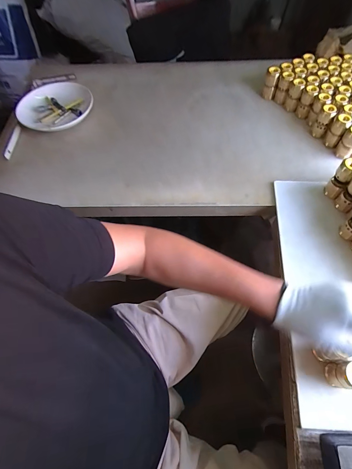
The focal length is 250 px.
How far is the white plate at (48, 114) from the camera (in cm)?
68.7
